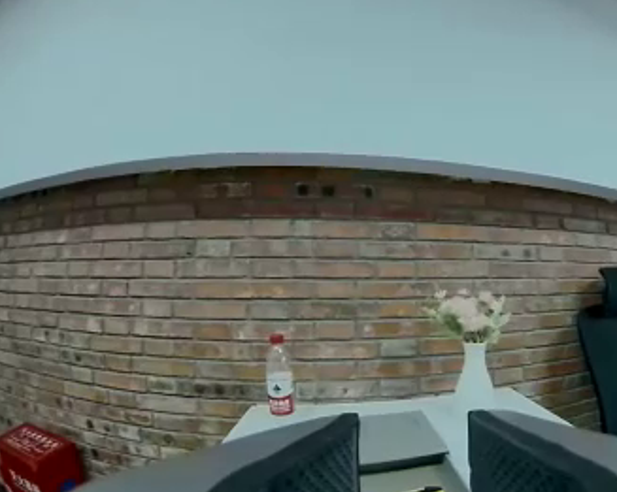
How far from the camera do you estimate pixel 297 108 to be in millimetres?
738

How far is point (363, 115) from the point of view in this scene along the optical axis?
71.1cm

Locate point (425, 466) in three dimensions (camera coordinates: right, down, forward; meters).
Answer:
(0.174, 0.384, 0.378)

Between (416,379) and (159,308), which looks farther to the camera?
(159,308)

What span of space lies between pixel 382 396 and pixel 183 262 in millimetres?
691

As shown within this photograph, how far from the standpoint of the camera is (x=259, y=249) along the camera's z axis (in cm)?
84.3

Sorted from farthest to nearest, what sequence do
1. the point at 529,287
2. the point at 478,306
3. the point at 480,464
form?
the point at 529,287 → the point at 478,306 → the point at 480,464

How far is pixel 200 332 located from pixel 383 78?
86.9 cm

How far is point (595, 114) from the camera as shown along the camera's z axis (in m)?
0.608

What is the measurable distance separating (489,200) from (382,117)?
0.422m

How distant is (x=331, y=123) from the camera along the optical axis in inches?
28.32

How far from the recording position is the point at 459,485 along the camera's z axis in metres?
0.307

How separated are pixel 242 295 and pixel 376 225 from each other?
0.426 m

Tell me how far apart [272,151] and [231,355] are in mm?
557

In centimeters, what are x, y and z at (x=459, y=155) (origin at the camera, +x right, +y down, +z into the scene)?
(37.7, -25.0, 66.2)

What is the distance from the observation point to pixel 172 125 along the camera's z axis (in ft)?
2.577

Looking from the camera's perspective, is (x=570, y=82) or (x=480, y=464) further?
(x=570, y=82)

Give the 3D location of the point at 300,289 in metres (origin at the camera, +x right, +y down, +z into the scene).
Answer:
(-0.023, 0.119, 0.809)

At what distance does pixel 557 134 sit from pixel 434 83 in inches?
16.33

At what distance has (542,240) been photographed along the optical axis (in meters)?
0.716

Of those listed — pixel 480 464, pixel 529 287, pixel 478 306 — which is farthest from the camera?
pixel 529 287

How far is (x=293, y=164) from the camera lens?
80.0 cm
